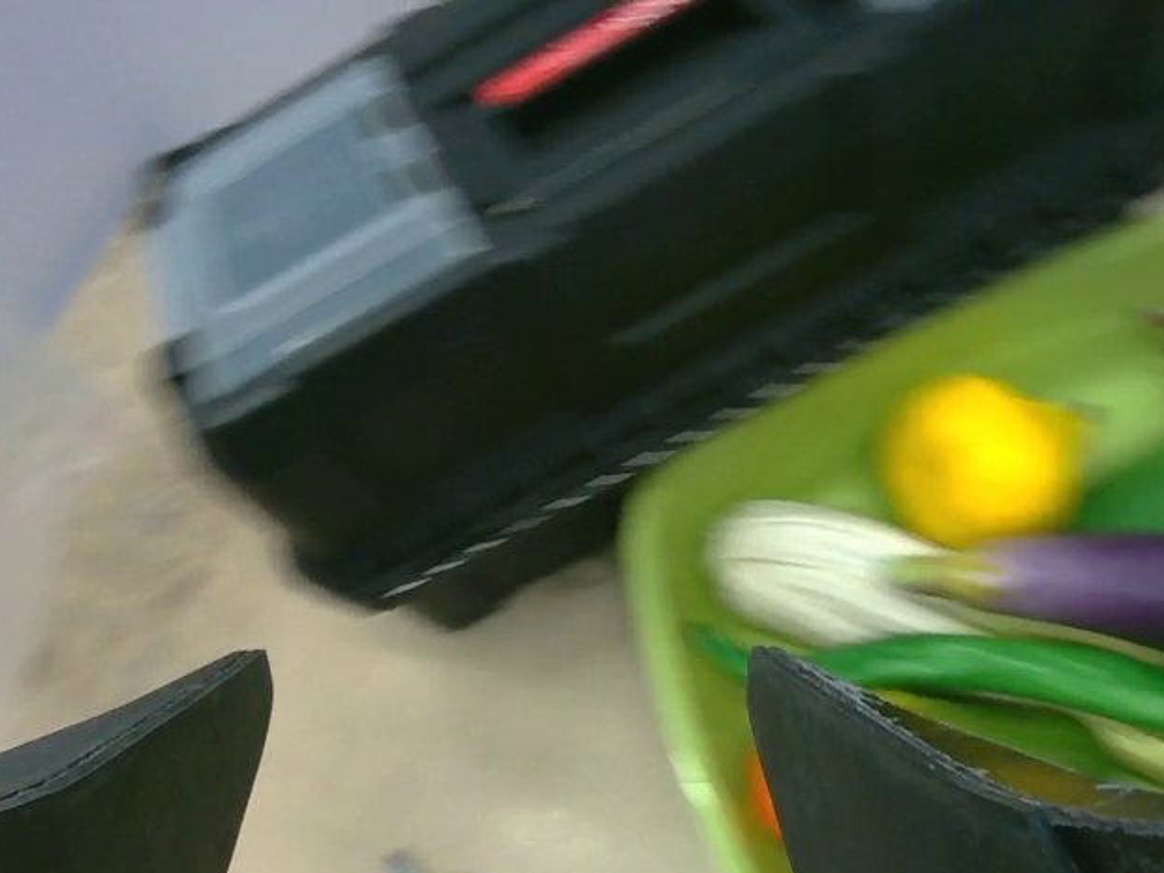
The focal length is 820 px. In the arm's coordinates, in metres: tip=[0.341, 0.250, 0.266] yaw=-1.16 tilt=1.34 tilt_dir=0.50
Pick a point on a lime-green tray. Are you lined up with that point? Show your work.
Lime-green tray: pixel (1050, 333)
Spot straight below the gripper: (723, 852)
Offset right in the picture: about 0.178 m
Offset up in the picture: about 0.185 m
Picture right, in the arm's axes = (cos(yaw), sin(yaw)) = (cos(-1.16), sin(-1.16)) = (0.399, -0.917)
Picture up, in the arm's axes = (-sin(yaw), cos(yaw)) = (0.917, 0.399)
Move = offset right * picture right + offset up * picture up = 0.178 * (0.399, -0.917) + 0.185 * (0.917, 0.399) = (0.241, -0.089) m
New position = tip + move = (0.341, 0.250) + (0.241, -0.089) = (0.582, 0.161) m
Distance to move = sqrt(0.241^2 + (-0.089)^2) = 0.257 m
Lined up (within 0.02 m)? 0.257 >= 0.02, so no
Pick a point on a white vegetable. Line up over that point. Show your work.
White vegetable: pixel (796, 554)
Spot straight below the gripper: (723, 852)
Offset right in the picture: about 0.055 m
Offset up in the picture: about 0.105 m
Picture right, in the arm's axes = (cos(yaw), sin(yaw)) = (cos(-1.16), sin(-1.16)) = (0.399, -0.917)
Picture up, in the arm's axes = (-sin(yaw), cos(yaw)) = (0.917, 0.399)
Move = offset right * picture right + offset up * picture up = 0.055 * (0.399, -0.917) + 0.105 * (0.917, 0.399) = (0.118, -0.009) m
New position = tip + move = (0.341, 0.250) + (0.118, -0.009) = (0.459, 0.241) m
Distance to move = sqrt(0.118^2 + (-0.009)^2) = 0.118 m
Lined up before the move (within 0.02 m)? 0.118 >= 0.02, so no
